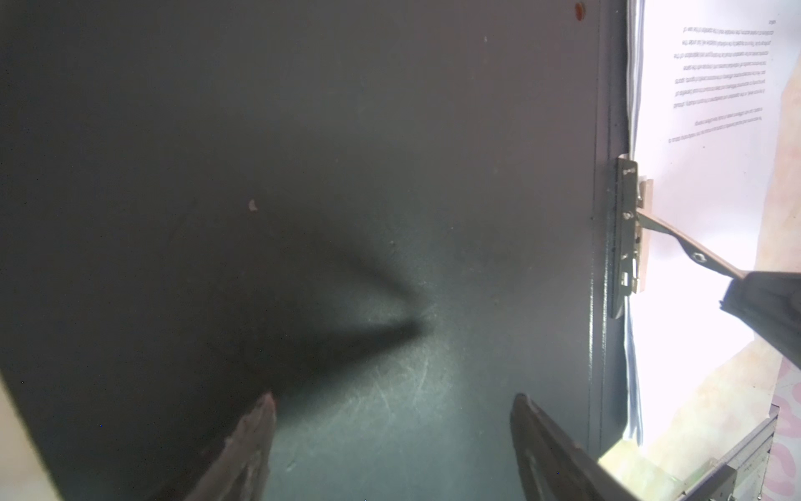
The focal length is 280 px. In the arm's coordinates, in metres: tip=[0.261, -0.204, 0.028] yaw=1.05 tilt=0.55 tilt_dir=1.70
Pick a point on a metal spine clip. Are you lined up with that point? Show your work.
Metal spine clip: pixel (624, 238)
Going straight down, the gripper lands at: (368, 383)
Gap right in the image ~ 0.167 m
Gap up in the image ~ 0.046 m
Image right, in the arm's axes = (cos(yaw), sin(yaw)) = (cos(1.05), sin(1.05)) = (0.498, 0.867)
Image up, in the arm's axes = (-sin(yaw), cos(yaw)) = (-0.867, 0.498)
Move = gap right * image right + gap up * image up = 0.167 * (0.498, 0.867) + 0.046 * (-0.867, 0.498) = (0.043, 0.168) m
New position = tip + move = (0.261, -0.204) + (0.043, 0.168) = (0.304, -0.036) m
Length of the move = sqrt(0.043**2 + 0.168**2) = 0.173 m
Lined up (within 0.02 m)? 0.173 >= 0.02, so no
